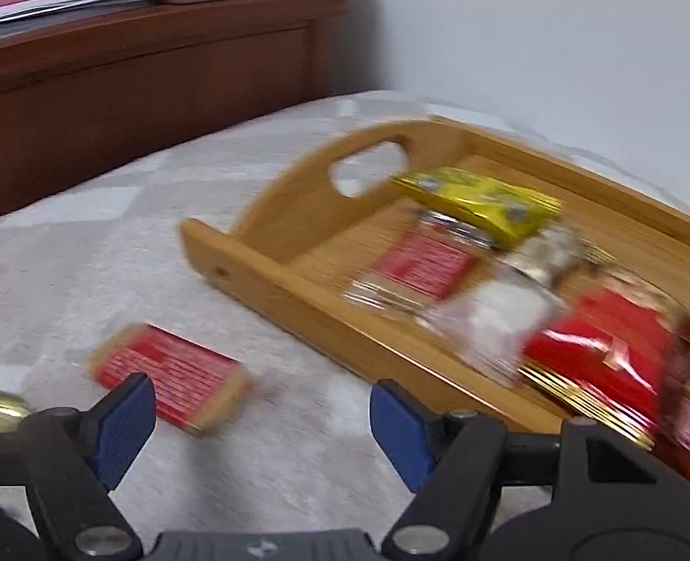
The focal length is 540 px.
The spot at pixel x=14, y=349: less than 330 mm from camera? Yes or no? Yes
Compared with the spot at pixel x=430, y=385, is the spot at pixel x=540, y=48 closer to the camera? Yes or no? No
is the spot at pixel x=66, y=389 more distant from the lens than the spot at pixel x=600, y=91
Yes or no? No
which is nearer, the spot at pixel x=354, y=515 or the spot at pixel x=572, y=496 spot at pixel x=572, y=496
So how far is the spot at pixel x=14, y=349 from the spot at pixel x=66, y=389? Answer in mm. 41
